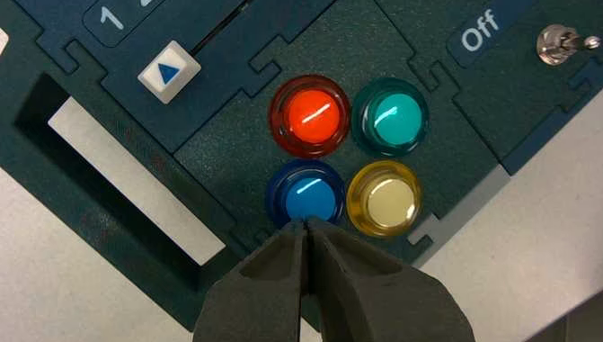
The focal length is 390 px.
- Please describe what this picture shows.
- A dark gripper is positioned over a dark panel fitted with four round coloured buttons, a white square piece marked with a blue triangle, and a metal toggle switch.
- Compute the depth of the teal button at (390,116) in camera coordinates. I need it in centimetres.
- 15.4 cm
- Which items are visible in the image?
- Gripper, dark panel, four round buttons, white slider knob, toggle switch
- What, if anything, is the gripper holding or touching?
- The gripper does not appear to be holding anything, though whether it is touching the panel cannot be determined from this view.
